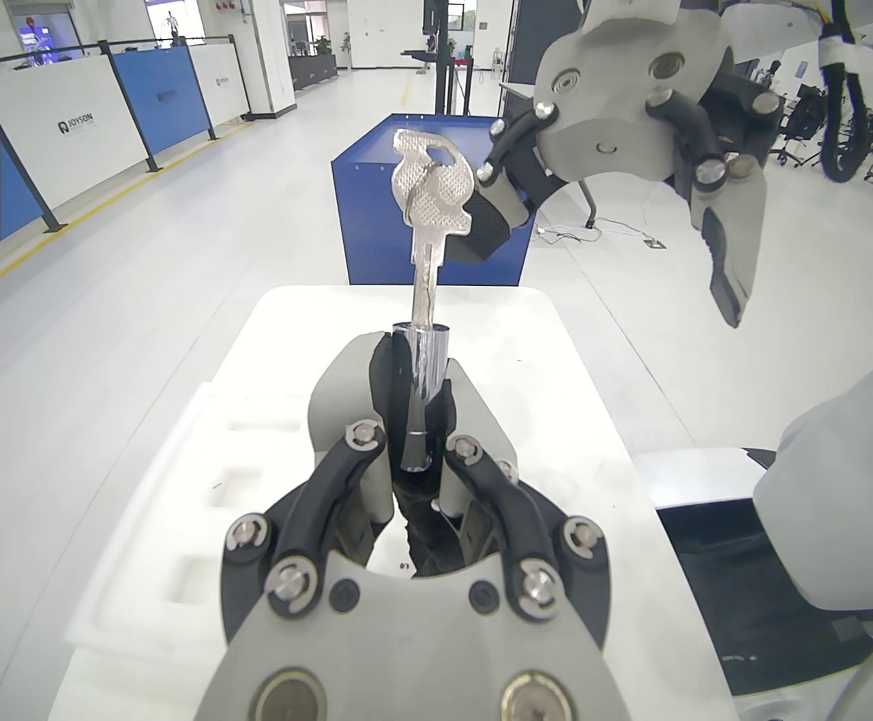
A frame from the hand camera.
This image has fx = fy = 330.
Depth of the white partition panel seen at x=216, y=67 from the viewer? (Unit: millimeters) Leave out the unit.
4034
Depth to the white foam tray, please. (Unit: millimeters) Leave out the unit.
276
